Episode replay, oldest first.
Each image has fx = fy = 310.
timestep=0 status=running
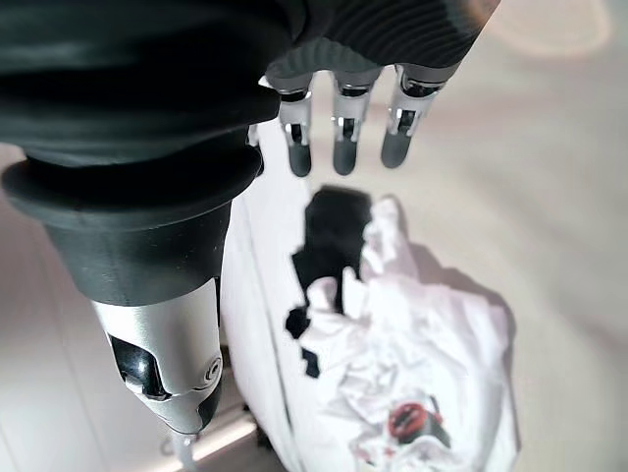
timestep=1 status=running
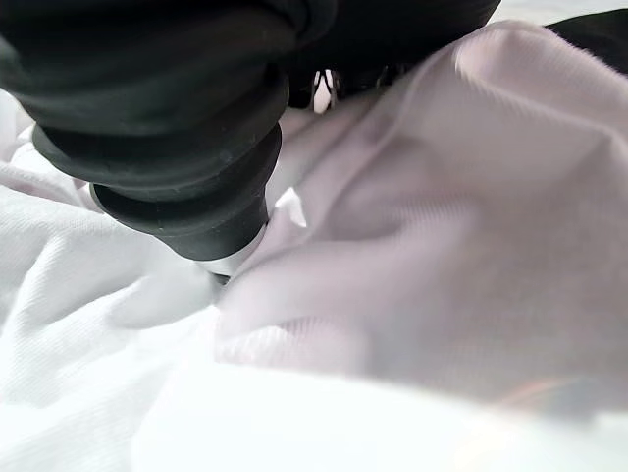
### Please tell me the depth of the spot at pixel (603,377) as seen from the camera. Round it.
8 cm.

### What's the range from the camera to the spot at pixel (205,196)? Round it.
6 cm.

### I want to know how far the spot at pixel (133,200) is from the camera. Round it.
6 cm.

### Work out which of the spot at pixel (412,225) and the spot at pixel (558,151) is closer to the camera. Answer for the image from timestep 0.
The spot at pixel (558,151).

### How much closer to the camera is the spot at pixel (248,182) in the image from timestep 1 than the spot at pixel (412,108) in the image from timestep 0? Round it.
7 cm.

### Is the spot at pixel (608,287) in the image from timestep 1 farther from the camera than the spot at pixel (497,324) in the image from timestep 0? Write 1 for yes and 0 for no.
0

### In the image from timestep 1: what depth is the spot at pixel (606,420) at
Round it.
8 cm.

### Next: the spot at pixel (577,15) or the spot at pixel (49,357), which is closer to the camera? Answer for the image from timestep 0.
The spot at pixel (577,15).

